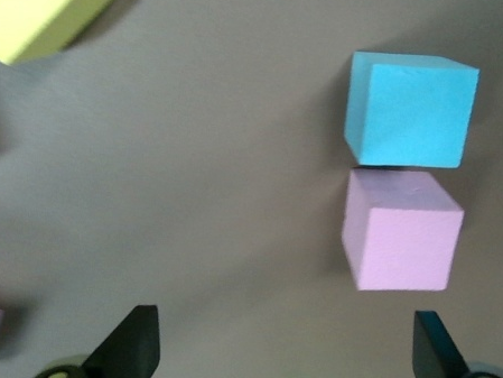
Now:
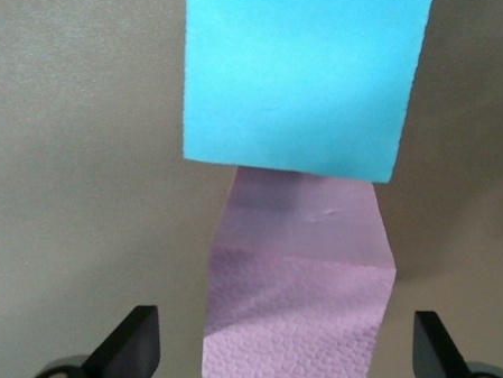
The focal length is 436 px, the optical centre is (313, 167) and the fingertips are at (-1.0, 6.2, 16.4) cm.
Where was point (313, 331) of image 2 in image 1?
[419, 250]
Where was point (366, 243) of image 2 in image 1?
[443, 202]
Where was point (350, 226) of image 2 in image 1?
[430, 195]
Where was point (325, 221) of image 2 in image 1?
[417, 193]
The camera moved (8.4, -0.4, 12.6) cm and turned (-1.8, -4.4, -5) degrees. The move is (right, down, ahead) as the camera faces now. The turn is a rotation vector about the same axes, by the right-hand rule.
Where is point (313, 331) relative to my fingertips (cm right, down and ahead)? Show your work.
Same point in image 1: (419, 250)
Lens distortion: small
Without the rotation = (419, 250) rotated by (1.8, 4.4, 5) degrees = (447, 248)
Parallax in x = 447 - 313 = 134 px
Pixels from centre = 447 - 313 = 134 px
Depth = (focal length × move right - pixels from centre × move ahead) / parallax = (436 × 8.4 - 134 × 12.6) / 134 = (3662.4 - 1688.4) / 134 = 1974 / 134 = 14.7 cm
Right of the camera = (x - centre x) × depth / focal length = (313 - 313) × 14.7 / 436 = 0.0 cm
Down from the camera = (y - centre y) × depth / focal length = (331 - 167) × 14.7 / 436 = 5.5 cm
Offset = (right, down, depth) - fingertips = (0.0, 5.5, 14.7) - (-1.0, 6.2, 16.4) = (1.0, -0.7, -1.7) cm
Between the fingers? yes
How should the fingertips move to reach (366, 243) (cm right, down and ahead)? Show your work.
Same point in image 1: (443, 202)
Lens distortion: small
Without the rotation = (443, 202) rotated by (1.8, 4.4, 5) degrees = (477, 202)
Parallax in x = 477 - 366 = 111 px
Pixels from centre = 477 - 313 = 164 px
Depth = (focal length × move right - pixels from centre × move ahead) / parallax = (436 × 8.4 - 164 × 12.6) / 111 = (3662.4 - 2066.4) / 111 = 1596 / 111 = 14.4 cm
Right of the camera = (x - centre x) × depth / focal length = (366 - 313) × 14.4 / 436 = 1.8 cm
Down from the camera = (y - centre y) × depth / focal length = (243 - 167) × 14.4 / 436 = 2.5 cm
Offset = (right, down, depth) - fingertips = (1.8, 2.5, 14.4) - (-1.0, 6.2, 16.4) = (2.8, -3.7, -2.0) cm
Between the fingers? no
